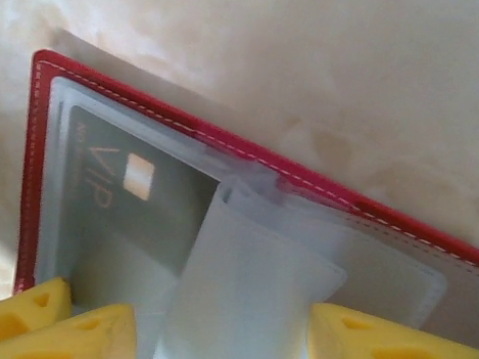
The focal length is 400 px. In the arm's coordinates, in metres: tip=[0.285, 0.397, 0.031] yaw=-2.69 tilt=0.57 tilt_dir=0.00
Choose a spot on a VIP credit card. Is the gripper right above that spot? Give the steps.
VIP credit card: pixel (132, 196)
Spot straight below the gripper: (231, 313)
Error right in the image ≈ -0.034 m
Error up in the image ≈ 0.023 m
Image right, in the arm's axes = (cos(yaw), sin(yaw)) = (cos(-2.69), sin(-2.69)) = (-0.900, -0.436)
Image up, in the arm's axes = (-sin(yaw), cos(yaw)) = (0.436, -0.900)
Move = error right · image right + error up · image up = -0.034 · (-0.900, -0.436) + 0.023 · (0.436, -0.900) = (0.041, -0.006) m
New position = tip + move = (0.285, 0.397) + (0.041, -0.006) = (0.326, 0.391) m
Distance to move = √(0.041² + (-0.006)²) = 0.041 m
Lined up (within 0.02 m)? 0.041 ≥ 0.02, so no
